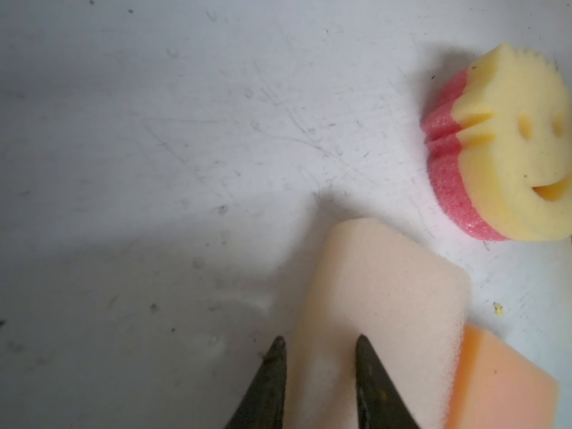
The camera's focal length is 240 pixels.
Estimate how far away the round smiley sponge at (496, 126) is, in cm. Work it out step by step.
Real size ≈ 9.7 cm
Edge pixels: (472, 63), (540, 240)
Apparent size = √((540 − 472)² + (240 − 63)²) = 190 px
Depth = focal length × real size / apparent size = 240 × 9.7 / 190 = 12.3 cm
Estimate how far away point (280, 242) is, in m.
0.108
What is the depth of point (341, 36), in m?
0.127
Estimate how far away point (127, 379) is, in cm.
8.4
